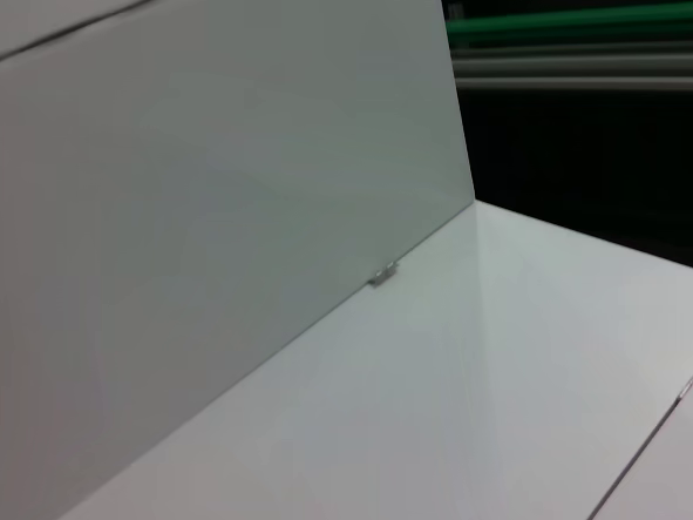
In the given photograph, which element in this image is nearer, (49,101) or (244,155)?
(49,101)

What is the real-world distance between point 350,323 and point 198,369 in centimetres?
18.3

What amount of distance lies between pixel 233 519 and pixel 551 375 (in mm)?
340

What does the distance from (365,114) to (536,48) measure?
1552mm

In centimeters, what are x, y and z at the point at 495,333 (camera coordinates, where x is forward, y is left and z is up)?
(77.7, -16.4, -8.1)

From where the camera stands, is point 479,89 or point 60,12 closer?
point 60,12

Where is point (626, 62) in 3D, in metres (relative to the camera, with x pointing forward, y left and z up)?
(1.900, -0.751, 0.528)

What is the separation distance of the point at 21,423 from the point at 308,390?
0.28m

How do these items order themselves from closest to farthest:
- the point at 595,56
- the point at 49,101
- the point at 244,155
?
the point at 49,101
the point at 244,155
the point at 595,56

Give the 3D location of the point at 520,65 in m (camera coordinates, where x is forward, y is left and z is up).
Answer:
(2.168, -0.530, 0.595)

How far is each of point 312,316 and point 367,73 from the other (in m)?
0.29

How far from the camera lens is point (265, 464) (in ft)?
2.33

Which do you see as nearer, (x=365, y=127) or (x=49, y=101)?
(x=49, y=101)

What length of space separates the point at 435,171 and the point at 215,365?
1.200ft

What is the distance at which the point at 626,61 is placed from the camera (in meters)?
1.90

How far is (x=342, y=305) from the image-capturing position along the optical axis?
2.834 feet

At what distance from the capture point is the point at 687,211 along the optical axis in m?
2.14

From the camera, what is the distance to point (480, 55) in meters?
2.33

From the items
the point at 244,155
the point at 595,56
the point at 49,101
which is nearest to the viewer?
the point at 49,101

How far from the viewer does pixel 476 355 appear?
2.492ft

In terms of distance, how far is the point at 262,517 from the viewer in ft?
2.17

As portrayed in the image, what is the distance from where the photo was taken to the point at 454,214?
0.95 m

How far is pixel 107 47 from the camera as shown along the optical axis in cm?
61.2
